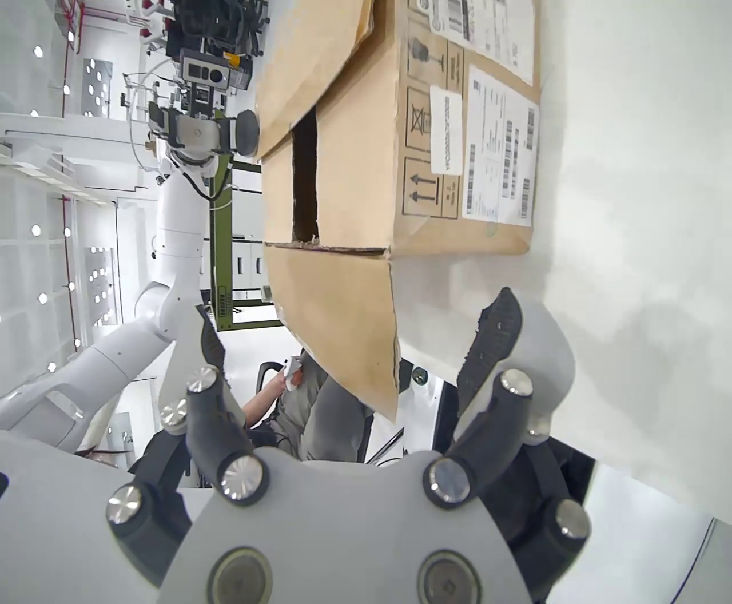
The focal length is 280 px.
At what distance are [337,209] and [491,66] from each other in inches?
5.82

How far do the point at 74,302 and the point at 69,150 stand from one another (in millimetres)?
2864

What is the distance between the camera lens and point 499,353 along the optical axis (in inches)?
3.09

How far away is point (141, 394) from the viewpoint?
16.709 feet

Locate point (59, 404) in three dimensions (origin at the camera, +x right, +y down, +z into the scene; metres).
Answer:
(-0.441, 0.175, 0.377)

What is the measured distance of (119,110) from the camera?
5008 mm

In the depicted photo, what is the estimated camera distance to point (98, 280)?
529.9cm

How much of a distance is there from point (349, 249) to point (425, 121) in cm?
9.5

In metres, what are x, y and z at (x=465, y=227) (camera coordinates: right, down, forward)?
(0.077, -0.043, 0.188)

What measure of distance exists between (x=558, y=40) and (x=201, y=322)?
1.065 ft

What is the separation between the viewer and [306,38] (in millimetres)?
213

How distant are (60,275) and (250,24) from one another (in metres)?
5.634

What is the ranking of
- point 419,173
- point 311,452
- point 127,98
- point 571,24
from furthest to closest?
point 127,98 → point 311,452 → point 571,24 → point 419,173

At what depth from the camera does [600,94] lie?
0.179 meters

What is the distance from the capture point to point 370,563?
46 millimetres

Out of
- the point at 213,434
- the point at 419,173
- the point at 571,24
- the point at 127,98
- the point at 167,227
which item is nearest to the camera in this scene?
the point at 213,434

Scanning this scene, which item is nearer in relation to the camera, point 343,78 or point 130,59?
point 343,78

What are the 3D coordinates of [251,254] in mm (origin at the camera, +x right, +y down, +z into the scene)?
(-734, -243, 1948)

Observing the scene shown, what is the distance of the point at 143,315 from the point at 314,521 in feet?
1.915

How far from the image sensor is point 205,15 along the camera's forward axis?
2839 millimetres

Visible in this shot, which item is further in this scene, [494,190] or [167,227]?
[167,227]

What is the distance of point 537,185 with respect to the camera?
8.94 inches
